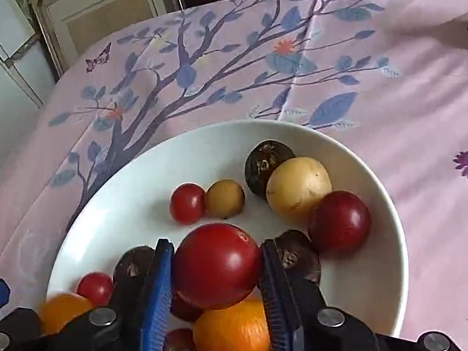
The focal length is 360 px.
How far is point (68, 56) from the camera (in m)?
1.342
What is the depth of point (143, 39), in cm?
55.8
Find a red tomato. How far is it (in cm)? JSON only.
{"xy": [218, 264], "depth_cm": 10.6}
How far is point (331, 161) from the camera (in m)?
0.234
